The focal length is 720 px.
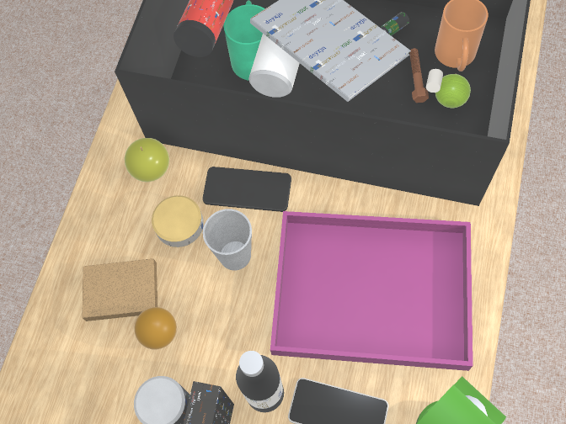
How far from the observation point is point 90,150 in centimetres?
131.3

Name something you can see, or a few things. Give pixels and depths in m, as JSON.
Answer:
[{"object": "battery", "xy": [396, 23], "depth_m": 1.354}, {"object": "mug", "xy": [460, 41], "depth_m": 1.266}, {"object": "cup", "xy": [229, 238], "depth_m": 1.210}, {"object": "book", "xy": [332, 42], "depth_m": 1.172}]

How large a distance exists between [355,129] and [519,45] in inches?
11.05

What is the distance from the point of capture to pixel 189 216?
1.211m

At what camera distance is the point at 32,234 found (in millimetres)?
2061

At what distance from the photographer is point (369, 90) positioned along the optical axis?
132.8cm

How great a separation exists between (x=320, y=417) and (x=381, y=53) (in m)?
0.583

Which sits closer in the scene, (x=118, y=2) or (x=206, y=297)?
(x=206, y=297)

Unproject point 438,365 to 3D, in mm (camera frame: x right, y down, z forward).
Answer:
(237, 234, 1105)

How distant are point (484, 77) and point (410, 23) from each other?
0.179m

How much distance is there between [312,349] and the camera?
1.110 meters

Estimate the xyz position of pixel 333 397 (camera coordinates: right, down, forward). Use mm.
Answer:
(77, 285, 1107)

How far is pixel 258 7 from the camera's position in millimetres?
1279

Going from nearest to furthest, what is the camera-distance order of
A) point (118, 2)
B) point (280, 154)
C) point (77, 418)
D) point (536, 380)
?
point (77, 418) < point (280, 154) < point (536, 380) < point (118, 2)

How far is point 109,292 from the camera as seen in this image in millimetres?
1178

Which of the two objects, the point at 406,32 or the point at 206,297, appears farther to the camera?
the point at 406,32

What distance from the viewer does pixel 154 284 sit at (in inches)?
46.47

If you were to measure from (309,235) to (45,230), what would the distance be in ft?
3.663
